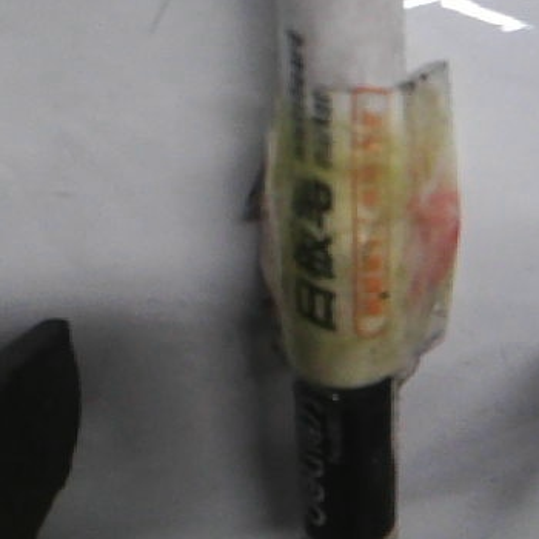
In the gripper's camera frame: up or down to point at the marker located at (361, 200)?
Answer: Up.
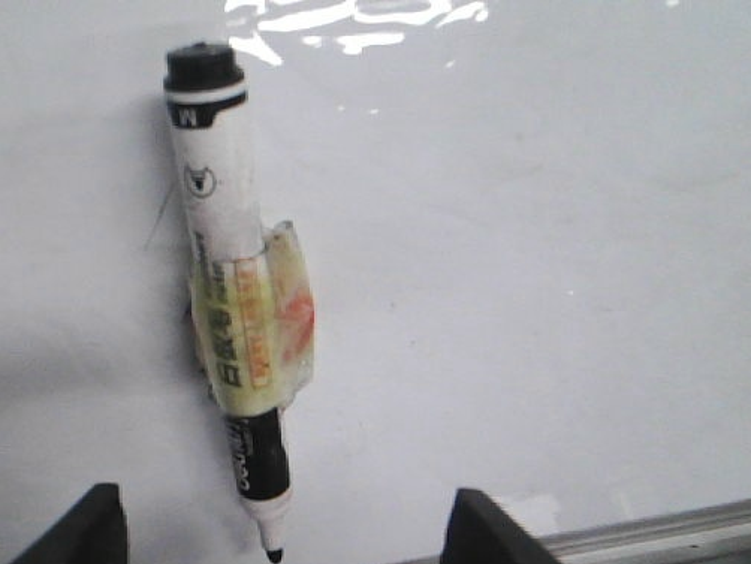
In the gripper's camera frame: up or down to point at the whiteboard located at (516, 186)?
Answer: Up.
